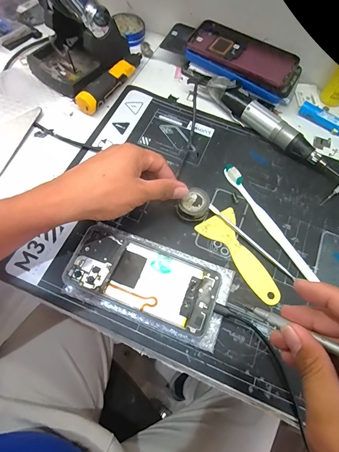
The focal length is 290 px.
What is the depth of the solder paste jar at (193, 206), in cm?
36.3
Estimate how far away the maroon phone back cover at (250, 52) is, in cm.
45.4
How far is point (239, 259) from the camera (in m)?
0.347
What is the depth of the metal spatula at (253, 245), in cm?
36.1
